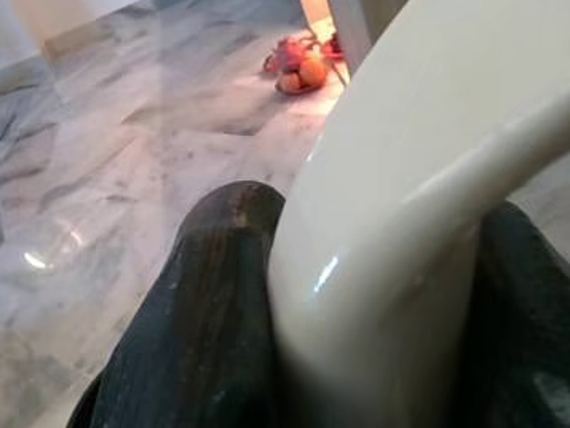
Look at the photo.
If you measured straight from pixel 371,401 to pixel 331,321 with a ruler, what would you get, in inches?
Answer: Around 0.4in.
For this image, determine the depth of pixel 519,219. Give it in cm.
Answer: Around 7.3cm.
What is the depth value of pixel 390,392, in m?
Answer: Around 0.062m.
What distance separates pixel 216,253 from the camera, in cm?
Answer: Around 6.6cm.
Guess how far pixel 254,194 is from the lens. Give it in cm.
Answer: Around 7.8cm.
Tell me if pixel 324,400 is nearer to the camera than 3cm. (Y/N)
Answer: N.
